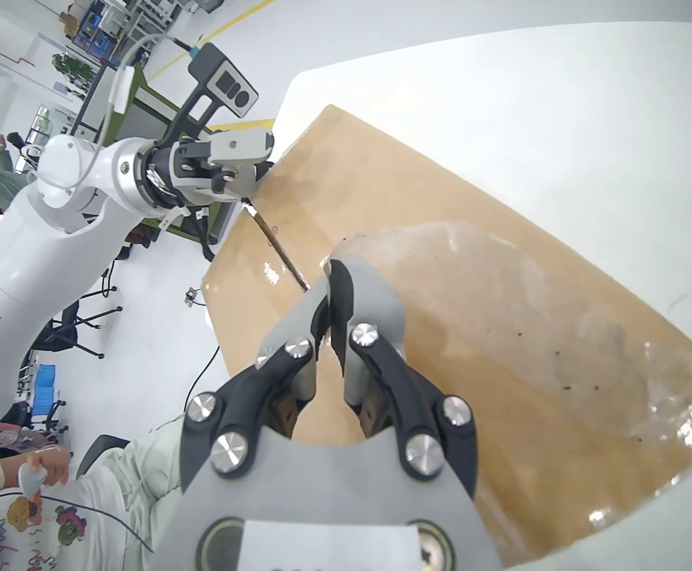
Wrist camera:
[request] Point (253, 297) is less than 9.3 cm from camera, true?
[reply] No.
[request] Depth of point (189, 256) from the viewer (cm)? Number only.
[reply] 193.0
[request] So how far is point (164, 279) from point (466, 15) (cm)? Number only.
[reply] 257.4
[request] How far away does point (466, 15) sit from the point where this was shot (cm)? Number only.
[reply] 109.1
